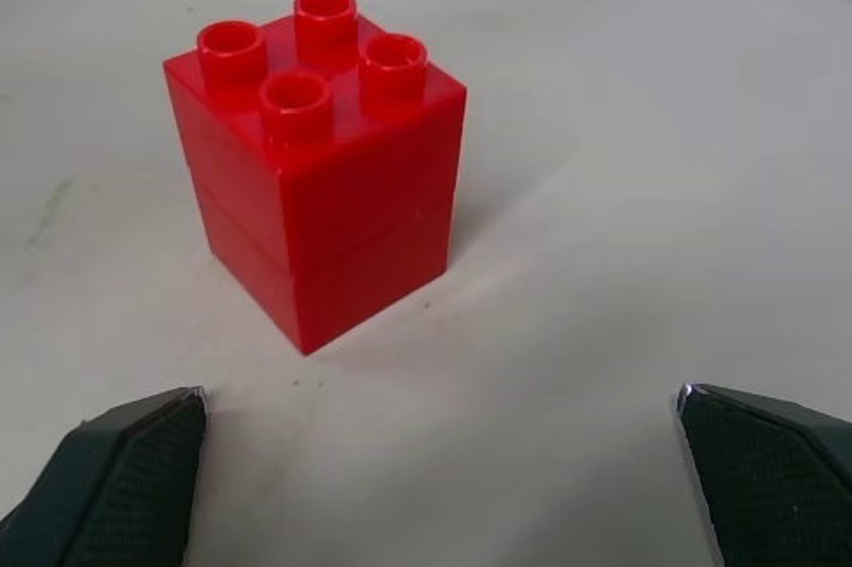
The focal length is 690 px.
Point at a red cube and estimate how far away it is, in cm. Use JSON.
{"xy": [318, 180], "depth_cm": 8.5}
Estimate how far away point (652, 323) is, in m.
0.108
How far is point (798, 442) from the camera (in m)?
0.072
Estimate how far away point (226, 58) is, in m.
0.087
